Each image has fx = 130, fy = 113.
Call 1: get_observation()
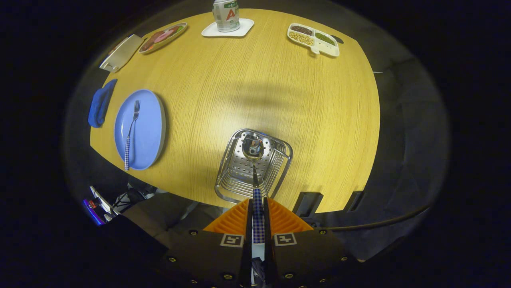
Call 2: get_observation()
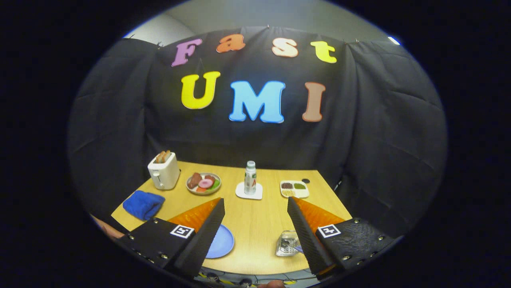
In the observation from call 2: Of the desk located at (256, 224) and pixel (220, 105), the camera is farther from pixel (220, 105).
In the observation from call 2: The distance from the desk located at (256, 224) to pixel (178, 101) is 0.801 meters.
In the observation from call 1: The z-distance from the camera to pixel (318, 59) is 0.108 meters.
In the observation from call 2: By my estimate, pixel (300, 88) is 0.603 meters from the camera.
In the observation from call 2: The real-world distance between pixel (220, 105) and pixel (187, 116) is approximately 0.211 meters.
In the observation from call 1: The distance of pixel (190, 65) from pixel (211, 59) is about 0.025 meters.
